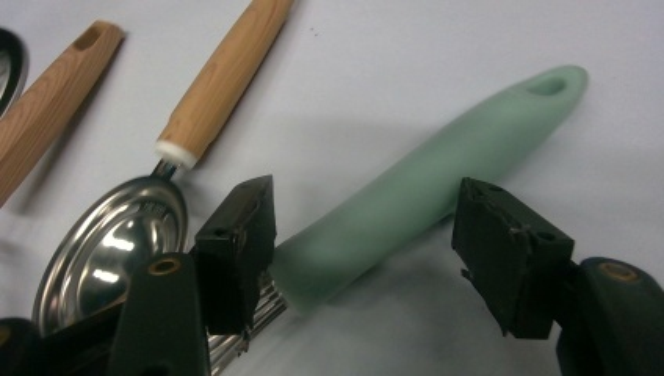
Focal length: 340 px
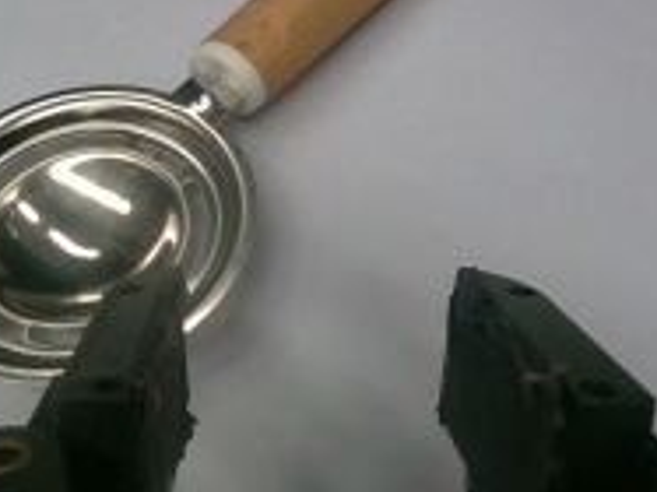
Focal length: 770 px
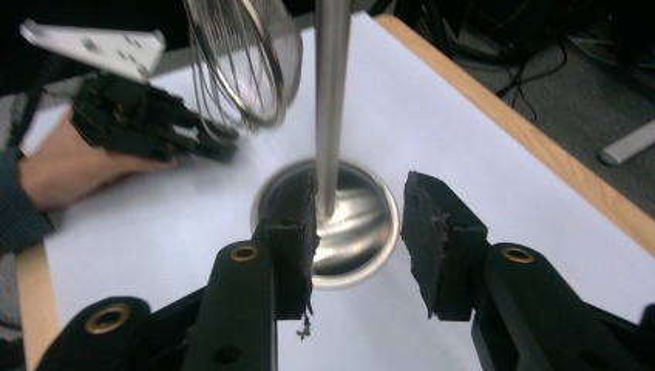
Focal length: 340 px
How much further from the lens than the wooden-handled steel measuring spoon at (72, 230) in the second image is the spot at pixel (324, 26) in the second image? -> ~0.024 meters
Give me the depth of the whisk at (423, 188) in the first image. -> ~0.115 meters
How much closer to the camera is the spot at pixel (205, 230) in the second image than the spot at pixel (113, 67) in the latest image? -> 0.085 meters
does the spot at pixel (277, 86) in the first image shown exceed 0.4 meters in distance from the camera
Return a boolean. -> false
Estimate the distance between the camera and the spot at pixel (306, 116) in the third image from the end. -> ~0.153 meters
